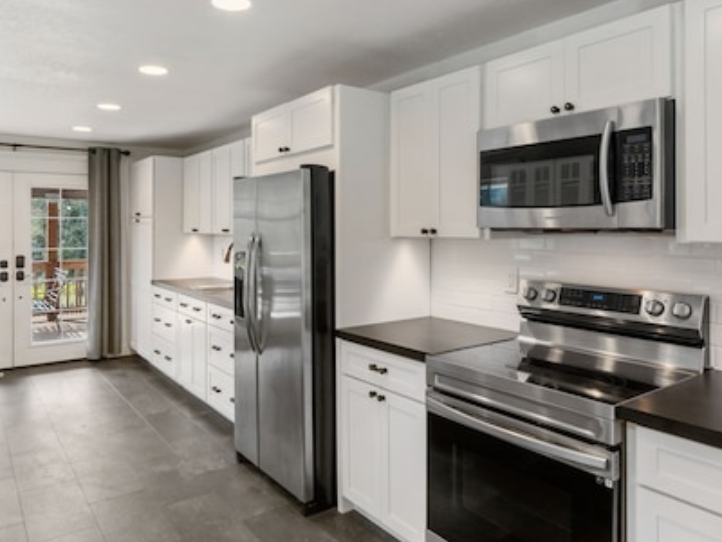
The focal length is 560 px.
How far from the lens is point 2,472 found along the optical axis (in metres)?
3.52

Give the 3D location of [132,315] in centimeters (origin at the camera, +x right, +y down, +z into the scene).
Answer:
(-259, 49, 643)

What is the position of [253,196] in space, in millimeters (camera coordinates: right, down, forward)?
(-639, -453, 3320)

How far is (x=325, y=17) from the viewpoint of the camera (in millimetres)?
2500

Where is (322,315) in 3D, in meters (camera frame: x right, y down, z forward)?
(-0.20, 0.22, 2.96)

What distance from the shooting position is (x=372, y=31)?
8.81ft

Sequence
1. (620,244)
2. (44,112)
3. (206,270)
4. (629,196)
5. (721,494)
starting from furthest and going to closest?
(206,270), (44,112), (620,244), (629,196), (721,494)

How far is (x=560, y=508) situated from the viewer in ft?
6.19

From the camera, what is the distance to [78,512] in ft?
10.0

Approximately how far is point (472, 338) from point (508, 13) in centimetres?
151

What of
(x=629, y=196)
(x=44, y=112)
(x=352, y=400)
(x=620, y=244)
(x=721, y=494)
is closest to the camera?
(x=721, y=494)

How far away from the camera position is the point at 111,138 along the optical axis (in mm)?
5877

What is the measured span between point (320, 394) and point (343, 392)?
0.13 meters

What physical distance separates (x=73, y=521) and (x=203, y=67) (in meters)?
2.57

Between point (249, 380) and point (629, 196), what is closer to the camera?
point (629, 196)

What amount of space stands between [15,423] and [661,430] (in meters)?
4.47

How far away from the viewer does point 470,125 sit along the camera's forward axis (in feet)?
8.49

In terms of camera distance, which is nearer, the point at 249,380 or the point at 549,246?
the point at 549,246

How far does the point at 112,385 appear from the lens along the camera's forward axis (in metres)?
5.34

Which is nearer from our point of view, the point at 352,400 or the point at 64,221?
the point at 352,400

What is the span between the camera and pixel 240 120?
4.96 m

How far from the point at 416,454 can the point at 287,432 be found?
89cm

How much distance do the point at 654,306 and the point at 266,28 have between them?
211 cm
